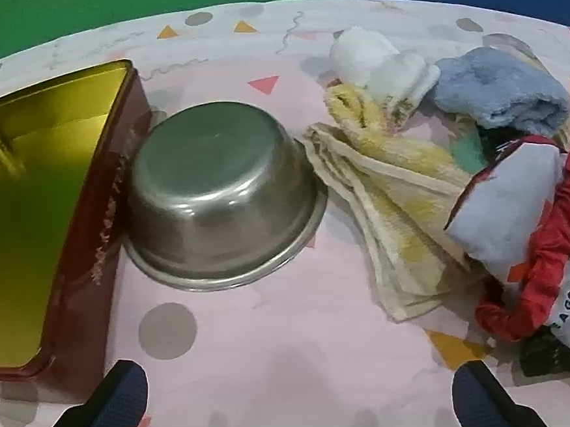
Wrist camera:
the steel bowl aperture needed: 11.8 centimeters
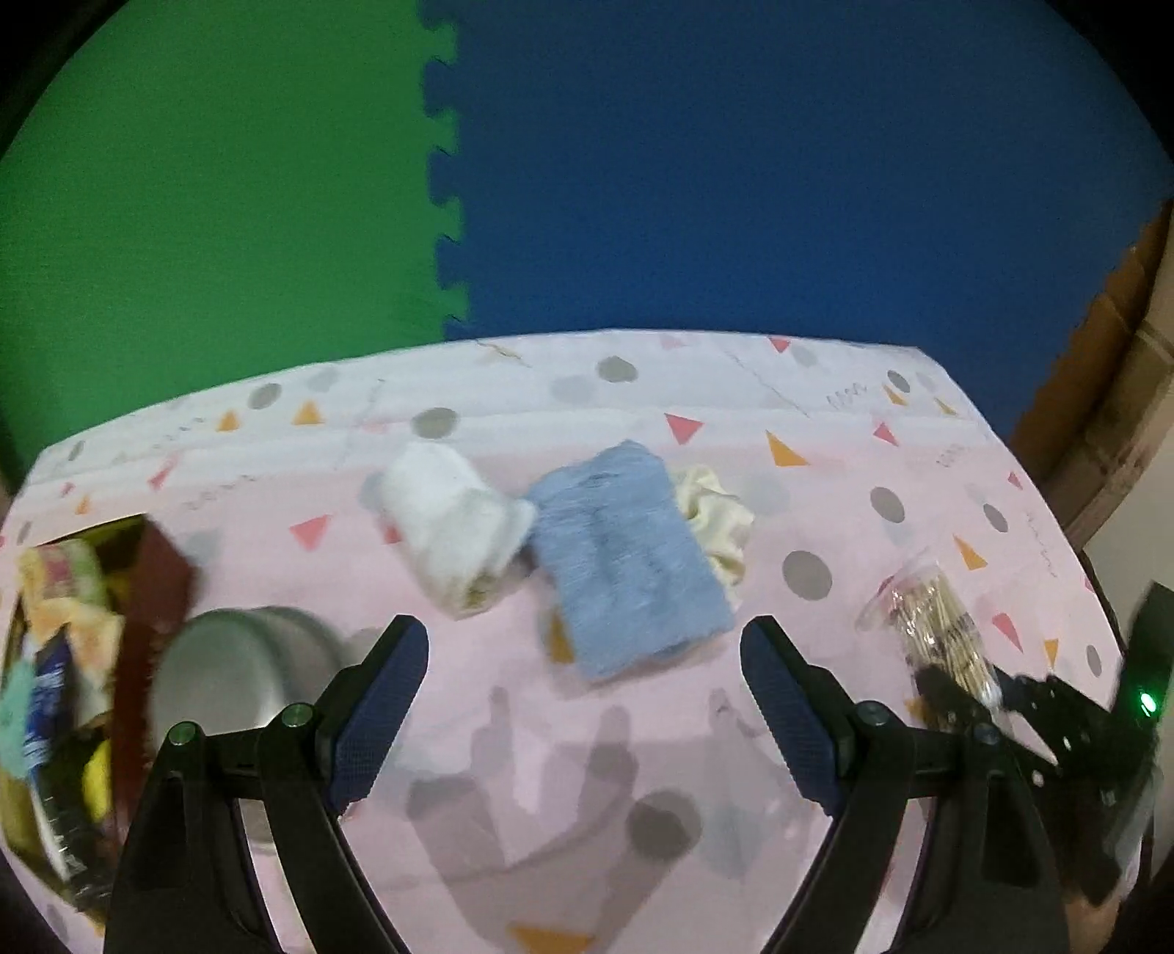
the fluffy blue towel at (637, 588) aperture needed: 5.8 centimeters
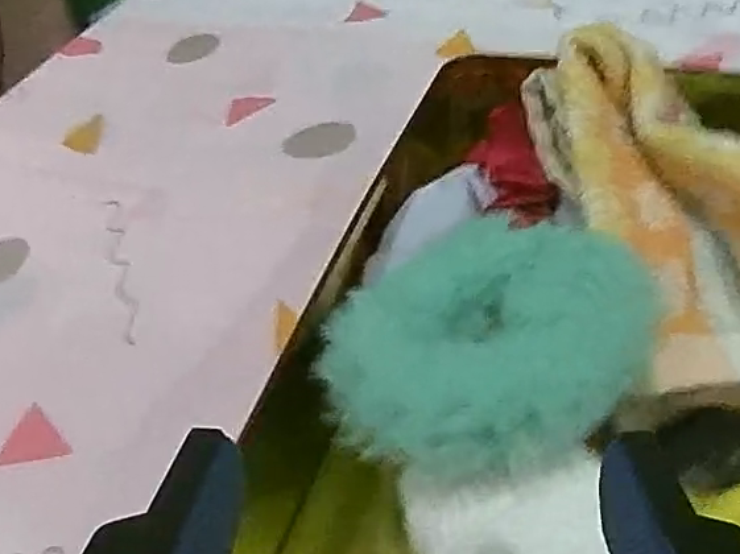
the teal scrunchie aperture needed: 8.4 centimeters
